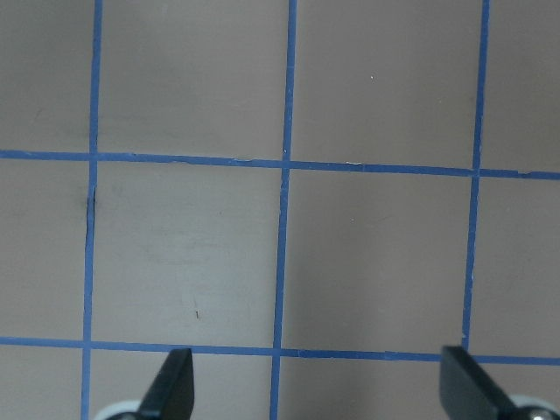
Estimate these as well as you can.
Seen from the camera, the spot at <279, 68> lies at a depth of fifty centimetres.
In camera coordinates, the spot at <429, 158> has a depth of fifty-one centimetres.
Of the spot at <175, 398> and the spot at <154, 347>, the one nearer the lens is the spot at <175, 398>.
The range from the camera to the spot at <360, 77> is fifty centimetres.
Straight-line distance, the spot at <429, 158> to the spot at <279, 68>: twenty-two centimetres.
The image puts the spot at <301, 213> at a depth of fifty-one centimetres.
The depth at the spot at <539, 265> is fifty-one centimetres.
